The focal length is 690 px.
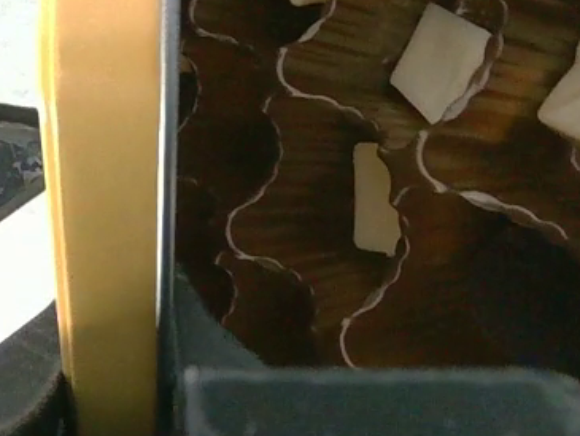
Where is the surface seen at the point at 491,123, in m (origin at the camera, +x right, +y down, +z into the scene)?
(0.041, -0.020, 0.152)

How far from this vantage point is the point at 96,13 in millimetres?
73

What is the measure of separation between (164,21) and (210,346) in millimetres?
44

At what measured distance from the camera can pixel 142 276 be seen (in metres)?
0.081

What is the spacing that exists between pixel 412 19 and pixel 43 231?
1.133 ft

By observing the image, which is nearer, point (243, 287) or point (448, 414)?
point (448, 414)

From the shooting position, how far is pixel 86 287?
0.080 metres

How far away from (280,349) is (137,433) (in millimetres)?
87

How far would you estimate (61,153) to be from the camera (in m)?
0.075

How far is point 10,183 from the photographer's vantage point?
0.204 meters

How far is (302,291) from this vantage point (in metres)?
0.173

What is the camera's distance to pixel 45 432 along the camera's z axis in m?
0.066

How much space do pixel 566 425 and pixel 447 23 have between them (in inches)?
5.19

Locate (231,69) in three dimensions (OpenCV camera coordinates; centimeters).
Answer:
(-1.5, -3.7, 16.9)

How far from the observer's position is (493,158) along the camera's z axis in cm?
15.5

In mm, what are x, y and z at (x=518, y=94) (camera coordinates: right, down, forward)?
(46, -25, 150)

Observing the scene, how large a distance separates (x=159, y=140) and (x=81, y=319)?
24 millimetres

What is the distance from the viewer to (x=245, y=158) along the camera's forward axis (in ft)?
0.579

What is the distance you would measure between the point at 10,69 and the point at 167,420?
1.486 feet

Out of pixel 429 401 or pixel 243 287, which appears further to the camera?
pixel 243 287
